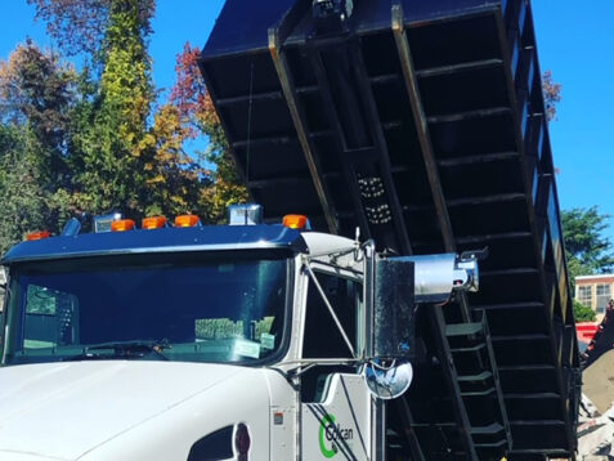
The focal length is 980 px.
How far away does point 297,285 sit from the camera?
15.6 feet

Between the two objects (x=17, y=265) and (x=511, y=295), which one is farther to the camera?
(x=511, y=295)

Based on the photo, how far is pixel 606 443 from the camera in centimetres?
1600

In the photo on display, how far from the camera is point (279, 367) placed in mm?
4594

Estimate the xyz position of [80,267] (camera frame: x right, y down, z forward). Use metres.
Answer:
(-1.17, 0.19, 5.07)

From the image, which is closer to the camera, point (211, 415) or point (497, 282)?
point (211, 415)

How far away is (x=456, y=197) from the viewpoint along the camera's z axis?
7.29m

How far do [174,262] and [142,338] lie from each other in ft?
1.35

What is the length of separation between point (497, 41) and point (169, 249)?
2770mm

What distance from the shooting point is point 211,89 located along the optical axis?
738 cm

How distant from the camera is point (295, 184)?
773 centimetres

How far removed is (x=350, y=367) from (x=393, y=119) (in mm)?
2418

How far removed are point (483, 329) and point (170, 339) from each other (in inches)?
143

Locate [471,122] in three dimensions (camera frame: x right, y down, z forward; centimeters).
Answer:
(114, -74, 688)

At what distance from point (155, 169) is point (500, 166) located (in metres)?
16.7

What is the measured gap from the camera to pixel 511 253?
7554mm

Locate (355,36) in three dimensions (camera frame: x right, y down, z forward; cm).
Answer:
(32, -127, 657)

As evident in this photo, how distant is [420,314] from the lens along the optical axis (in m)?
7.21

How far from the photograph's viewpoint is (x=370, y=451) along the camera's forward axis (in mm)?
5537

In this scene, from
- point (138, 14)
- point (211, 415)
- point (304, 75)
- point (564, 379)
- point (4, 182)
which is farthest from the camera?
point (4, 182)

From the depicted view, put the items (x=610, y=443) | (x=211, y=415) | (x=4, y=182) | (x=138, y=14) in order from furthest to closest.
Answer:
1. (x=4, y=182)
2. (x=138, y=14)
3. (x=610, y=443)
4. (x=211, y=415)

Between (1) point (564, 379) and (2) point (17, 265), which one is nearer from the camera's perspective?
(2) point (17, 265)

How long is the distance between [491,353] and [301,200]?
1958mm
